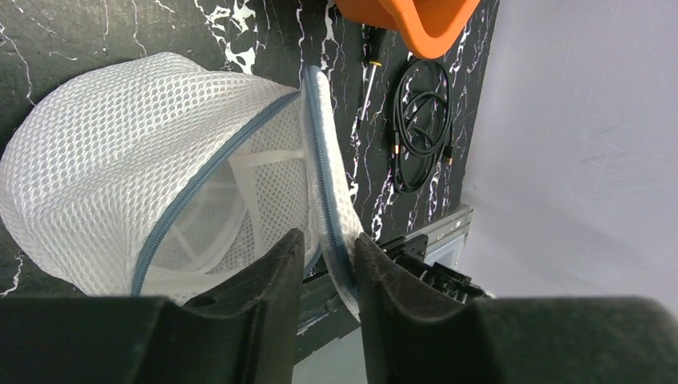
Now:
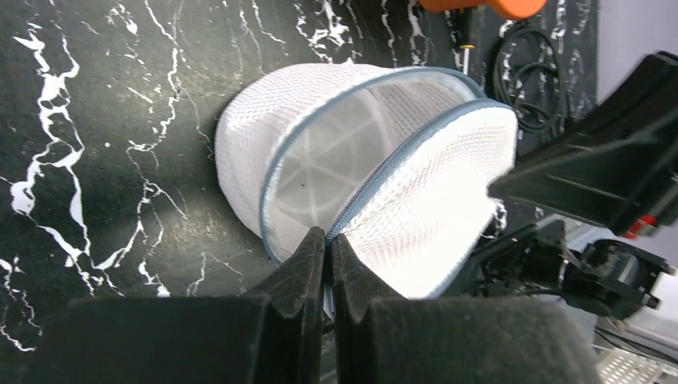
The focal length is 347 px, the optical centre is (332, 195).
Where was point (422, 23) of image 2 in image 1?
[336, 28]
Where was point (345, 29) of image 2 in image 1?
[252, 14]
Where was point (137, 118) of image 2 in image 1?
out of view
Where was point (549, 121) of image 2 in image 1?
[433, 147]
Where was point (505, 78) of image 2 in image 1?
[404, 100]
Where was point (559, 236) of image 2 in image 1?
[422, 248]
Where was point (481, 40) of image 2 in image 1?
[390, 59]
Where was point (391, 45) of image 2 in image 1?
[300, 44]
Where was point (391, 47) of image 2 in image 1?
[300, 46]
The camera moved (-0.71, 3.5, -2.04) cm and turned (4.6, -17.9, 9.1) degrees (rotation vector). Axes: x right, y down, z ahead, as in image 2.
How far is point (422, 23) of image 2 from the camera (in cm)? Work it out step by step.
Same point in image 1: (336, 28)
Lens distortion: small
Corrected for the turn = (336, 28) rotated by (-4.6, 17.9, -9.1) degrees = (421, 48)
Parallax in y = 48 - 23 = 25 px
Pixels from centre = 48 - 195 = -147 px
Depth = (focal length * move down - pixels from centre * move ahead) / parallax = (347 * 3.5 - (-147) * (-2.04)) / 25 = (1214.5 - 299.88) / 25 = 914.62 / 25 = 36.6 cm
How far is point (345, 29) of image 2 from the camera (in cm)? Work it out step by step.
Same point in image 1: (252, 14)
Lens distortion: small
Corrected for the turn = (252, 14) rotated by (-4.6, 17.9, -9.1) degrees = (339, 59)
Parallax in y = 59 - 29 = 30 px
Pixels from centre = 59 - 195 = -136 px
Depth = (focal length * move down - pixels from centre * move ahead) / parallax = (347 * 3.5 - (-136) * (-2.04)) / 30 = (1214.5 - 277.44) / 30 = 937.06 / 30 = 31.2 cm
